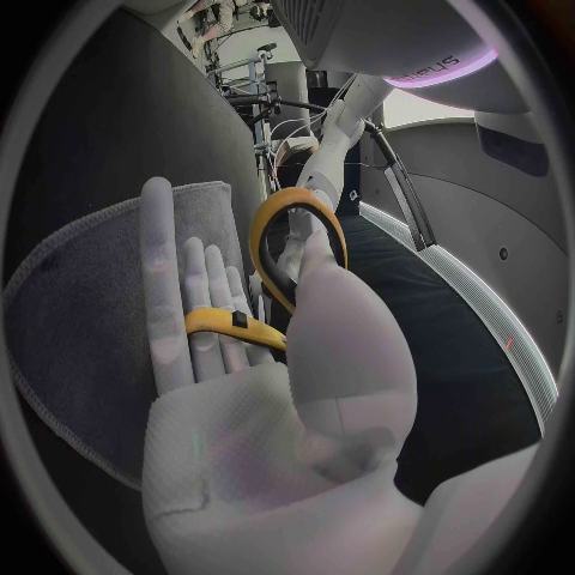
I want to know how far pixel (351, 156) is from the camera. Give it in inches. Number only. 85.8
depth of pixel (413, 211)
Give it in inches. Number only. 22.1
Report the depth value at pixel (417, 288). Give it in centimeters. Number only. 115.1
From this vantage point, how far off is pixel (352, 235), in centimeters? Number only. 193.6
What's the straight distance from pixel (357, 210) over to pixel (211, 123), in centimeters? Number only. 276.4
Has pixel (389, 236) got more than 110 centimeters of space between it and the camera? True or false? True.
